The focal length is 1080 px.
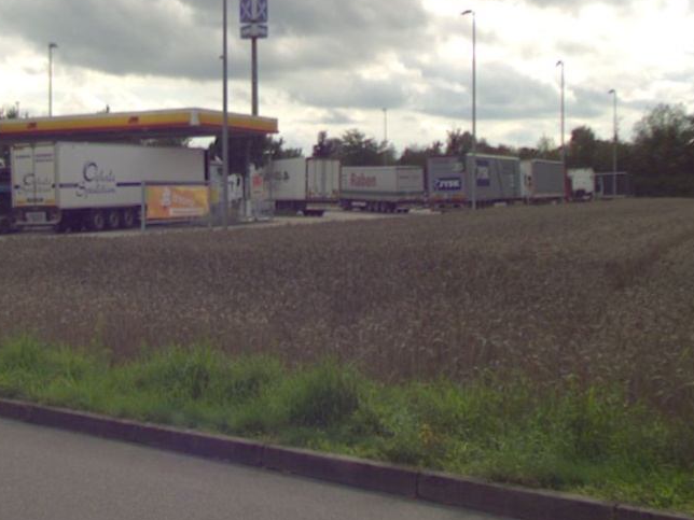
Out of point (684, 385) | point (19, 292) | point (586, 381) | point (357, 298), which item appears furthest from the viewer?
point (19, 292)

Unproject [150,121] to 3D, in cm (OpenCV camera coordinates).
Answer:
(-990, -676, 5305)

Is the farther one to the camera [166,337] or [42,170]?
[42,170]

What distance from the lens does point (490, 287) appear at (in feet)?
32.1

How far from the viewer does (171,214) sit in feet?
106

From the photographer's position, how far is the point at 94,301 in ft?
33.5

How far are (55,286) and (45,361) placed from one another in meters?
3.04

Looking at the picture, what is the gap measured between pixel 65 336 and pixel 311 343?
7.23ft

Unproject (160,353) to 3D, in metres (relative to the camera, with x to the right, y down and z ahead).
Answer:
(-1.55, 0.75, 8.79)

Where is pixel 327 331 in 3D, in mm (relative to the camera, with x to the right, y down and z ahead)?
(-173, 513, 8119)

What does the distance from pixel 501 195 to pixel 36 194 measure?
129 feet

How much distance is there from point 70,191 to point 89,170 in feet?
6.15

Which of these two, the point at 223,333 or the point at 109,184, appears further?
the point at 109,184

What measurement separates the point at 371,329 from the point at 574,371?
6.32 feet

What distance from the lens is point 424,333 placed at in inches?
322

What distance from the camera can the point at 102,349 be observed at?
9.27 m

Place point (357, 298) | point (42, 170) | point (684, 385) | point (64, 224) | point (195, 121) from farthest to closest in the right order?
1. point (195, 121)
2. point (64, 224)
3. point (42, 170)
4. point (357, 298)
5. point (684, 385)

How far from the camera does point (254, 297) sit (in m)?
10.5

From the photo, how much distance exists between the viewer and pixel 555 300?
9.69 metres

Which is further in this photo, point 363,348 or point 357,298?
point 357,298

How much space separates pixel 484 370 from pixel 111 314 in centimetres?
350

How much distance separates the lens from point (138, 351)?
9049mm

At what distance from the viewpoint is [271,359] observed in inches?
323
